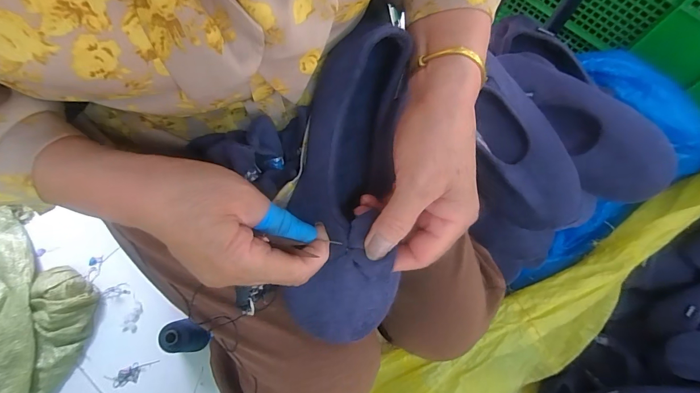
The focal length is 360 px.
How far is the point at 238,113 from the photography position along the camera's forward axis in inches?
11.38

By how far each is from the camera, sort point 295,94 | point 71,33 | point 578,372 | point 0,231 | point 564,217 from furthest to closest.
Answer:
point 0,231 → point 578,372 → point 564,217 → point 295,94 → point 71,33

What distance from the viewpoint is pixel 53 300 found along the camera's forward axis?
2.204ft

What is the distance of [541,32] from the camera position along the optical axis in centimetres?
52.7

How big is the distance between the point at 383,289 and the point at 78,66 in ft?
0.77

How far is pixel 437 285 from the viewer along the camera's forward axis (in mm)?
297

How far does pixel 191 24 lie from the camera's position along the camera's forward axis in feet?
0.59

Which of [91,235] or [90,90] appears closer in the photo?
[90,90]

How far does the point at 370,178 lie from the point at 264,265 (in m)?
0.12

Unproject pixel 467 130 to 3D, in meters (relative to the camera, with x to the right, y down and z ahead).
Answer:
(0.075, -0.042, 0.229)

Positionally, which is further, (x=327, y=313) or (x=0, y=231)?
(x=0, y=231)

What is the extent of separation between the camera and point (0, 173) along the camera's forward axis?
204 millimetres

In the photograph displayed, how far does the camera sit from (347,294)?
0.26m

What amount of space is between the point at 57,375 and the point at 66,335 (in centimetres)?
7.0

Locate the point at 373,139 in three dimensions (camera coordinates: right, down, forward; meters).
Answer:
(0.019, -0.046, 0.291)

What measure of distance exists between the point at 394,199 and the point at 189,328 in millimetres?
549

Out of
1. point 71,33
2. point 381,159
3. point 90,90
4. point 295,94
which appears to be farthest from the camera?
point 381,159

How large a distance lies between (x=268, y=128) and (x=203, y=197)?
0.325 ft

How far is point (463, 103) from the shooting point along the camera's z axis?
228 mm

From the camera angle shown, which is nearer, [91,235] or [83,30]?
[83,30]

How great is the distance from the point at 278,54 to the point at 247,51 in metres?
0.02

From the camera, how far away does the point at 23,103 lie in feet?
0.71

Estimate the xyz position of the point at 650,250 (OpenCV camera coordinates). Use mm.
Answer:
(479, 86, 571)
